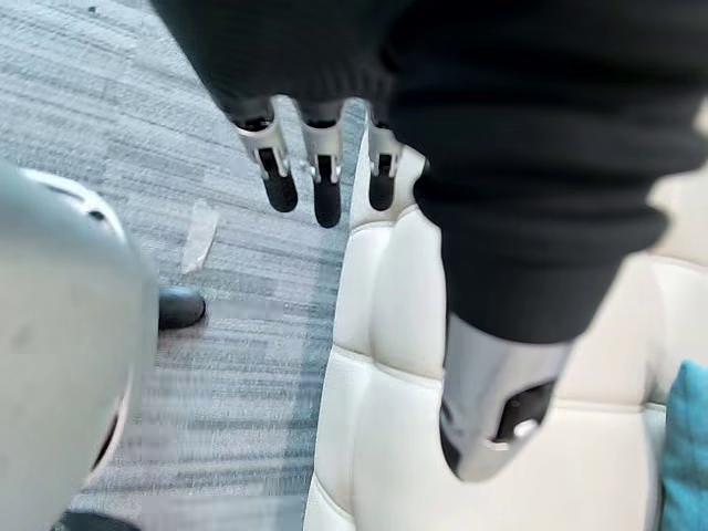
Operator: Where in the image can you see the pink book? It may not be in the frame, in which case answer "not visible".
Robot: not visible
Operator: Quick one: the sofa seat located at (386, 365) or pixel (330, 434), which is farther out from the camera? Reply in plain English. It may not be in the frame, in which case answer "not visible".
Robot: The farther one is pixel (330, 434).
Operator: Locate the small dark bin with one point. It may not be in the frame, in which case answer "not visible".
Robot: not visible
